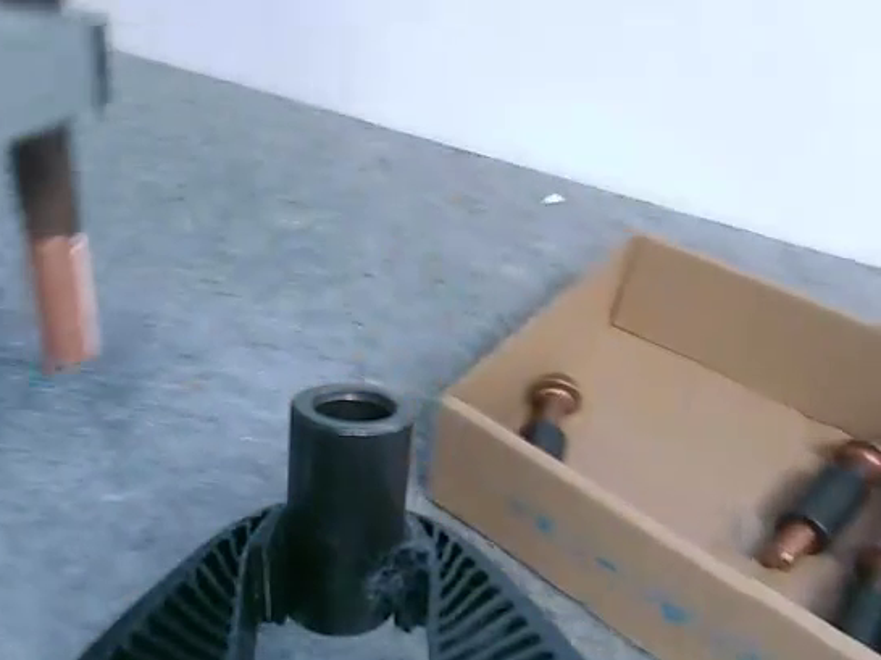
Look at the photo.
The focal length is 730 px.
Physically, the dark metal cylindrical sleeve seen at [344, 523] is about 0.039 m in length.
